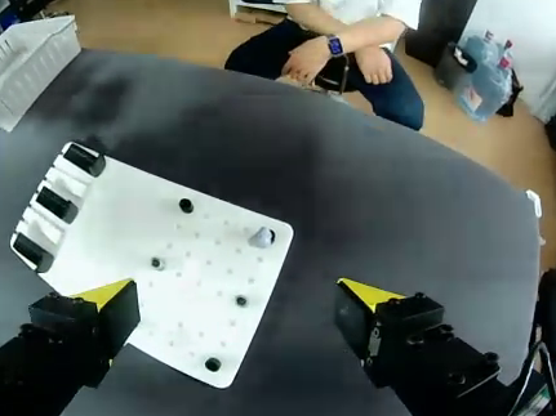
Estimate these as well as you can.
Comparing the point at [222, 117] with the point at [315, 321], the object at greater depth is the point at [222, 117].
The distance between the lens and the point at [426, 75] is 152 centimeters.
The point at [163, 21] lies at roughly 159 centimeters from the camera.
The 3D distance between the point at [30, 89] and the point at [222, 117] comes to 36 centimeters.
